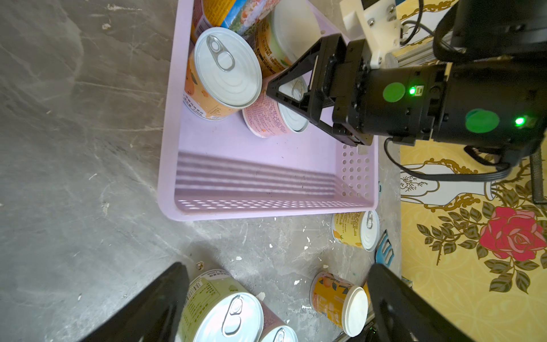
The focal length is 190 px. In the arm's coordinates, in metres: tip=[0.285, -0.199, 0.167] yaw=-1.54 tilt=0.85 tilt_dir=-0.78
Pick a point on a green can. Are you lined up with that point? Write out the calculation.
Green can: at (223, 315)
Where the gripper would land if lowered vertically: (186, 221)
Offset right in the image ≈ 0.020 m
Offset up in the image ≈ -0.077 m
Image right, in the arm's axes = (cos(yaw), sin(yaw)) = (cos(-1.54), sin(-1.54)) = (0.031, -1.000)
Image up, in the arm's axes = (-sin(yaw), cos(yaw)) = (1.000, 0.031)
Move = offset right × image right + offset up × image up = 0.020 × (0.031, -1.000) + (-0.077) × (1.000, 0.031) = (-0.076, -0.022) m
New position = tip + move = (0.285, -0.199) + (-0.076, -0.022) = (0.209, -0.221) m
Length of the move = √((-0.076)² + (-0.022)²) = 0.079 m
Lined up (within 0.02 m)? 0.079 ≥ 0.02, so no
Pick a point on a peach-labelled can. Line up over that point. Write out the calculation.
Peach-labelled can: at (339, 299)
Where the gripper would land if lowered vertically: (186, 221)
Offset right in the image ≈ 0.216 m
Offset up in the image ≈ -0.133 m
Image right, in the arm's axes = (cos(yaw), sin(yaw)) = (cos(-1.54), sin(-1.54)) = (0.031, -1.000)
Image up, in the arm's axes = (-sin(yaw), cos(yaw)) = (1.000, 0.031)
Move = offset right × image right + offset up × image up = 0.216 × (0.031, -1.000) + (-0.133) × (1.000, 0.031) = (-0.126, -0.220) m
New position = tip + move = (0.285, -0.199) + (-0.126, -0.220) = (0.159, -0.419) m
Length of the move = √((-0.126)² + (-0.220)²) = 0.254 m
Already lined up (within 0.02 m)? 0.254 ≥ 0.02, so no
